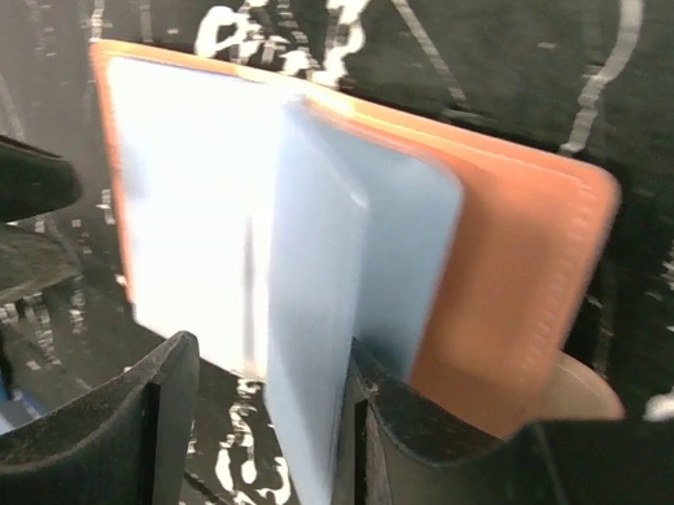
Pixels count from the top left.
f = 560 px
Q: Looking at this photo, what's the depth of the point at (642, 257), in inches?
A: 4.5 inches
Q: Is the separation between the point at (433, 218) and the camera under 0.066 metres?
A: No
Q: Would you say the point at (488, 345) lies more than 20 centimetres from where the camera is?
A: No
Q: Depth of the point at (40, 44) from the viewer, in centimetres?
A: 20.9 centimetres
